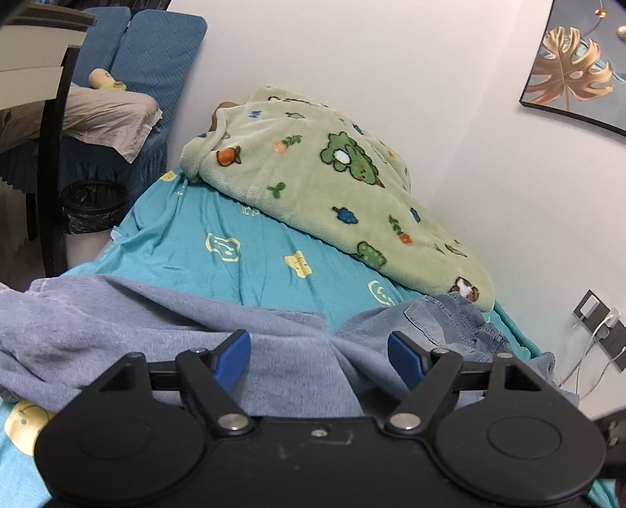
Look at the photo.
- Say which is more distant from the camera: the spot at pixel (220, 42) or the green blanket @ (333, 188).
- the spot at pixel (220, 42)
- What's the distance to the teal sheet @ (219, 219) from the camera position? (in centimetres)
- 51.1 cm
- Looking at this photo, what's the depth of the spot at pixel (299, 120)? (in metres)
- 0.702 m
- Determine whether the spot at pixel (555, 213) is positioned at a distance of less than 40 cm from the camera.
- no
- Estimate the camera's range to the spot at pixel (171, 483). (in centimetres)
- 3.7 cm
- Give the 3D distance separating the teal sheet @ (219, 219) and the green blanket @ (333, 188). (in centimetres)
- 26.3 cm
